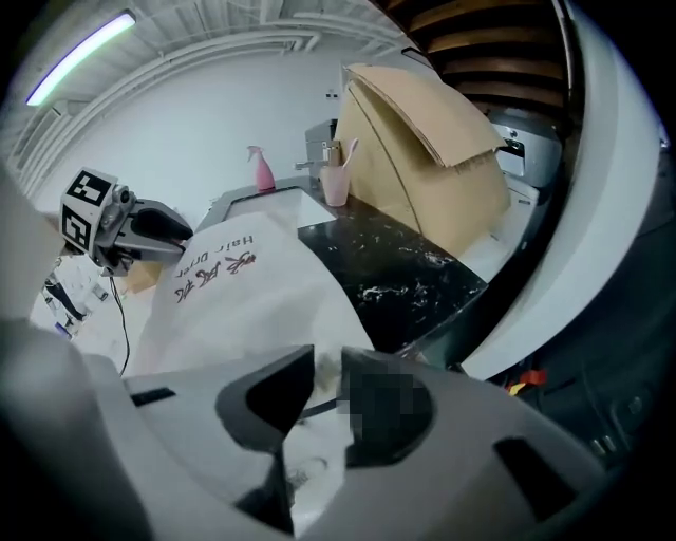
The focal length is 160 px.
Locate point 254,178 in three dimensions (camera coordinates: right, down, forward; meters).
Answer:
(-1.090, -1.349, 2.041)

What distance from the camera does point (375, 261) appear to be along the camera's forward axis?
9.22 inches

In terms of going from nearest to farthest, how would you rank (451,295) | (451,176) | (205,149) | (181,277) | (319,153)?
(181,277) < (451,295) < (451,176) < (319,153) < (205,149)

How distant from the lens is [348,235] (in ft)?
0.97

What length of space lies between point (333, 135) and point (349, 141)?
1.632ft

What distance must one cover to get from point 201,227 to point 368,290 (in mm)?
505

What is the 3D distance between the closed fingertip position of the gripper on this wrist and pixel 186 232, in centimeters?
25.2

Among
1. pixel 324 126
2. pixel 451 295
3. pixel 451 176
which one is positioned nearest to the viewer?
pixel 451 295

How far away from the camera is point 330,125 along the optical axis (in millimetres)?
649

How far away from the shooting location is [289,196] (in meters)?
0.67

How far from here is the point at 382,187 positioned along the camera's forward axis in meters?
0.33

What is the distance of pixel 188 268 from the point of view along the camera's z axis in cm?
15.5

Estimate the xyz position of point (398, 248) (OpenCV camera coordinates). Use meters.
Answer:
(0.119, -0.035, 0.256)

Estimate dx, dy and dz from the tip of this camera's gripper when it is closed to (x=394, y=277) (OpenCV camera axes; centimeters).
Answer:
(9.7, -4.2, 10.0)

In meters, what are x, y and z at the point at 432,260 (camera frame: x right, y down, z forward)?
(0.167, -0.015, 0.229)

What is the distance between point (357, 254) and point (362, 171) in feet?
0.86

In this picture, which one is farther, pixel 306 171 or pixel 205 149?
pixel 306 171

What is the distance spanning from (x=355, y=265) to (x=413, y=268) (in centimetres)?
8.6

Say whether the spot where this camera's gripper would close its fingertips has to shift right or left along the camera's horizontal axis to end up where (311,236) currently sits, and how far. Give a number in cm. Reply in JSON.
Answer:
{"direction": "left", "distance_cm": 2.6}

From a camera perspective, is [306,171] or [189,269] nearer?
[189,269]

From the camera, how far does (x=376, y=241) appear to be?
275 millimetres

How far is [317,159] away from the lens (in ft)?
3.12

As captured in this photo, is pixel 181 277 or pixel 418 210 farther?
pixel 418 210

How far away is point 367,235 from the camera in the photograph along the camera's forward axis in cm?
29.4

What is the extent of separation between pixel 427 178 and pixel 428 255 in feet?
0.51

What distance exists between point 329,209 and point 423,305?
0.34 m
